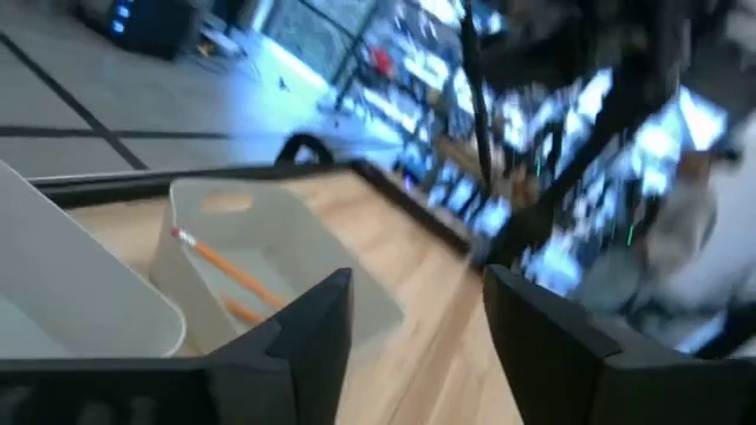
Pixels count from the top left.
Does dragging the orange pencil at 201,247 rightward take it away from the middle of the image?
No.
Pushed sideways the short way to the frame's border, which border does the orange pencil at 201,247 hit, right or left?
Left.
